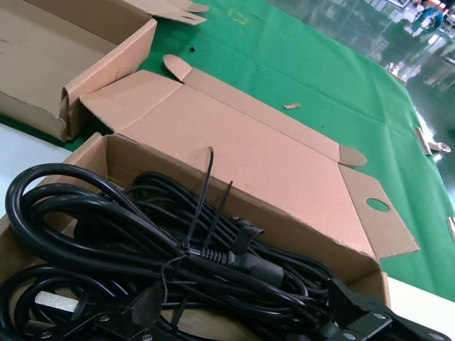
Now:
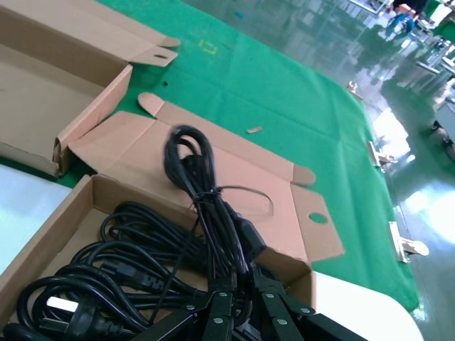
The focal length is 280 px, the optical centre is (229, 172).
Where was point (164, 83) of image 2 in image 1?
[191, 49]
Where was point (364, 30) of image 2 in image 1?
[389, 24]
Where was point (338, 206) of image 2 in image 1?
[390, 195]
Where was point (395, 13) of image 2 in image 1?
[423, 7]
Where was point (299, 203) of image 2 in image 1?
[353, 187]
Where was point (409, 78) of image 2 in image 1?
[436, 75]
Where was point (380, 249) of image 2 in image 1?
[442, 248]
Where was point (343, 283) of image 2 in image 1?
[406, 287]
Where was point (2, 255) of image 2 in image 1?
out of view
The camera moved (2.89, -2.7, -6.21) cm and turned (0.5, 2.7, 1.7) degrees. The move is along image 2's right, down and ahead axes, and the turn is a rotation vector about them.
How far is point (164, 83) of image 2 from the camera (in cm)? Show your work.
Match in image 1: (191, 49)
Lens distortion: small
Without the rotation = (191, 49) rotated by (-0.5, -2.7, -1.7) degrees = (174, 52)
Parallax in y = 52 − 83 = -31 px
Pixels from centre = 52 − 172 = -120 px
Depth = (focal length × move down − pixels from centre × move ahead) / parallax = (280 × (-2.7) − (-120) × (-6.21)) / (-31) = (-756 − 745.2) / (-31) = -1501.2 / (-31) = 48.4 cm
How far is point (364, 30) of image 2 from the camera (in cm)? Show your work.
Match in image 1: (389, 24)
Lens distortion: small
Without the rotation = (389, 24) rotated by (-0.5, -2.7, -1.7) degrees = (367, 26)
Parallax in y = 26 − 30 = -4 px, too small to triangulate
Depth ≈ 492.2 cm
